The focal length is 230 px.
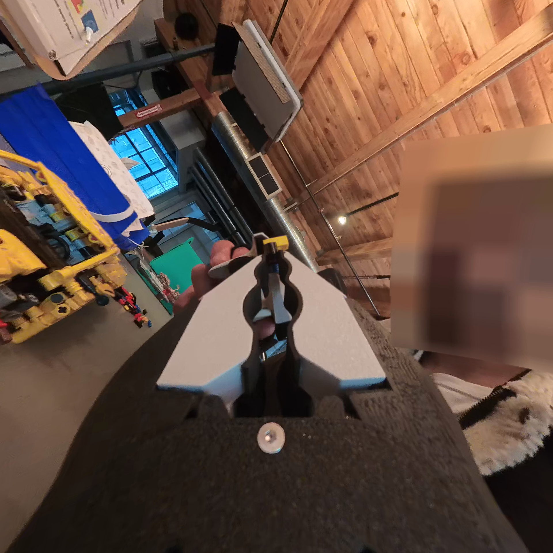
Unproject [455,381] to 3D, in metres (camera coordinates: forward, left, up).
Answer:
(0.288, -0.222, -0.130)

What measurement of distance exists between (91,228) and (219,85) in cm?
522.3

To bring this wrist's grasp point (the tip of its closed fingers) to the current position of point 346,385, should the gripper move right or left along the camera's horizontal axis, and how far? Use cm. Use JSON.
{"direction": "right", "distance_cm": 1.9}

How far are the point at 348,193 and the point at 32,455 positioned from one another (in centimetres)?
384.8

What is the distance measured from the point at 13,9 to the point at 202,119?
224.22 inches

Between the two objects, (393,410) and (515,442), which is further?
(515,442)

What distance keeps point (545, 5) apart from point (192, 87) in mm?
4498

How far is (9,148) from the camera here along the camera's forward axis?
394 mm

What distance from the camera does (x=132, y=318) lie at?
367 mm

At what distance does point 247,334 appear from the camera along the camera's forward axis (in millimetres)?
79

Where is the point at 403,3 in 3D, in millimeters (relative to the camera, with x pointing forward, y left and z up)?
(1908, -1046, 2244)

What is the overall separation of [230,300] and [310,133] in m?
3.999

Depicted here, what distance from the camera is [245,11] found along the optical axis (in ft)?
10.138

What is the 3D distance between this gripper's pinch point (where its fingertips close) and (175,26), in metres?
5.660

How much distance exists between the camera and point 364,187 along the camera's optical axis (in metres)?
3.248

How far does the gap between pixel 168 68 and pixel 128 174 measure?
19.530ft

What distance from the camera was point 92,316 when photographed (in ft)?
0.816

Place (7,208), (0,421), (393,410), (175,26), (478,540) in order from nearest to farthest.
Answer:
(478,540) < (393,410) < (0,421) < (7,208) < (175,26)

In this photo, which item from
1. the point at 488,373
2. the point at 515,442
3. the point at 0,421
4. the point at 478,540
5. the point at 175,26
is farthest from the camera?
the point at 175,26

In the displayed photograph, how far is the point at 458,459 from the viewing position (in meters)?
0.050

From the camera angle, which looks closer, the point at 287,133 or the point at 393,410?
the point at 393,410

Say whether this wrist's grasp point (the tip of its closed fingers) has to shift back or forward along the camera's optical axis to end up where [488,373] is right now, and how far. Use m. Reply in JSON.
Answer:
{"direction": "forward", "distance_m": 0.144}

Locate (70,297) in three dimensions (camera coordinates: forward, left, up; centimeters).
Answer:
(15.4, 13.7, -1.4)

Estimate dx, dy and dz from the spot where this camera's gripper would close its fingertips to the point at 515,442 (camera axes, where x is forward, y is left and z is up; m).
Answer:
(0.052, -0.211, -0.161)

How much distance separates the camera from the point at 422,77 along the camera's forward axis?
208.5cm

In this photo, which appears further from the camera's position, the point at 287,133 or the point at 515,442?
the point at 287,133

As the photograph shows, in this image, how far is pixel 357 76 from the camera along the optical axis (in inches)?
98.08
